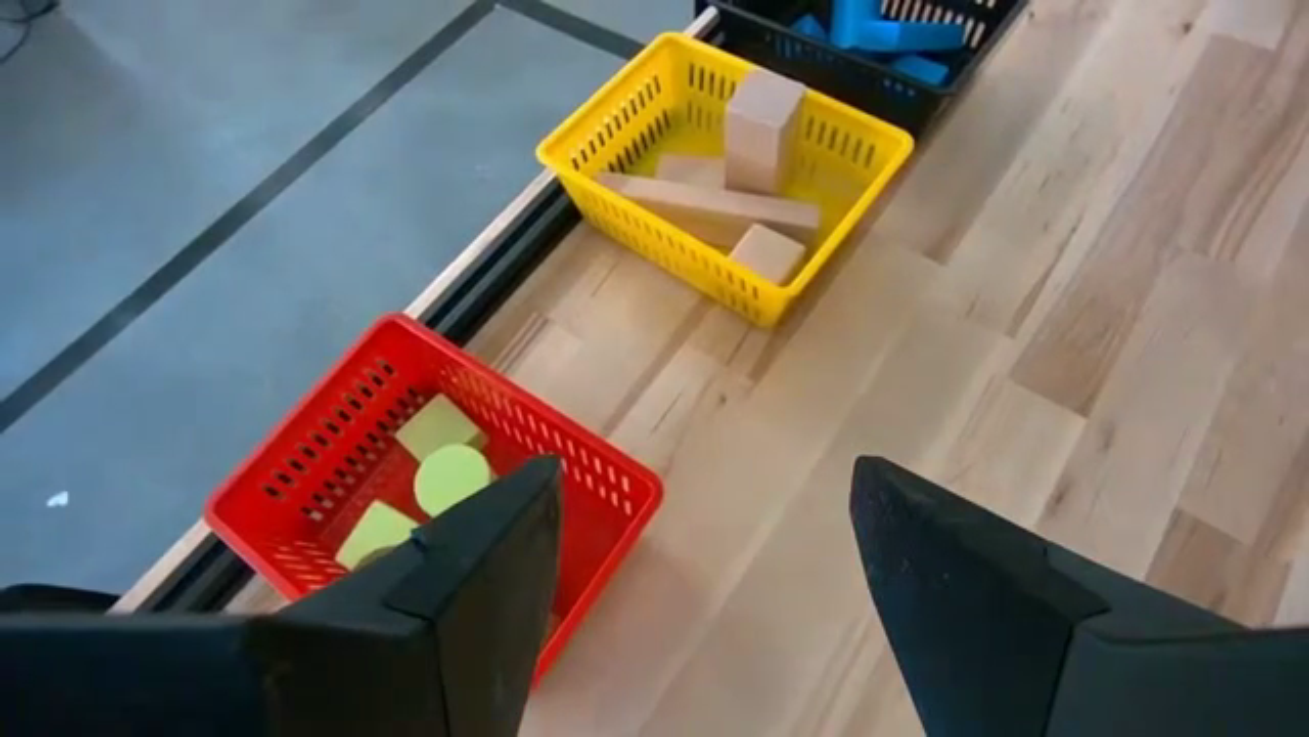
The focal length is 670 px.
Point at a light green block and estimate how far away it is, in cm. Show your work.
Pixel: (438, 428)
Edge pixels: (419, 458), (463, 414)
Size in the image = √((463 - 419)² + (458 - 414)²) = 62 px
Physical size ≈ 2.8 cm
Depth = focal length × physical size / size in the image = 670 × 2.8 / 62 = 30.3 cm
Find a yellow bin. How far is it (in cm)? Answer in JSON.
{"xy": [651, 115], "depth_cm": 38.1}
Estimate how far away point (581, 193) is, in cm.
33.7
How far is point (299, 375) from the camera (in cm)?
126.9
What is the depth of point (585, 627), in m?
0.285
